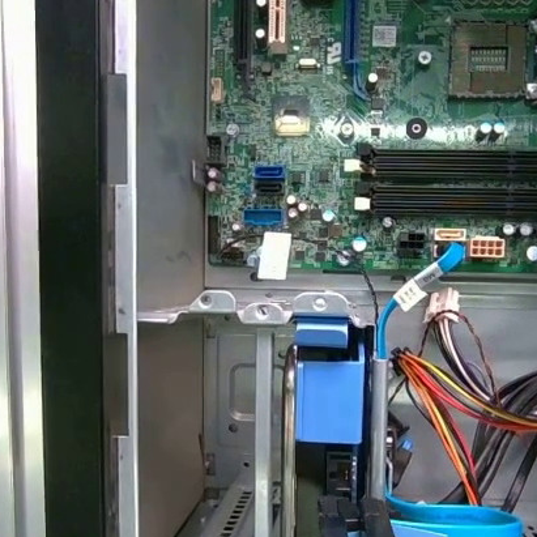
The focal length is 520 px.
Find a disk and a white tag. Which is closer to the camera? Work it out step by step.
Disk: at (331, 399), depth ≈ 16.4 cm
White tag: at (275, 255), depth ≈ 24.0 cm
Depths: 16.4 < 24.0
Closer to the camera: disk
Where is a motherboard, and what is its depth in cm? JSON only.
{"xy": [422, 157], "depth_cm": 28.6}
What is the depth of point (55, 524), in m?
0.16
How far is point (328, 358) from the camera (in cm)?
16.4
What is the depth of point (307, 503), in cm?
17.1
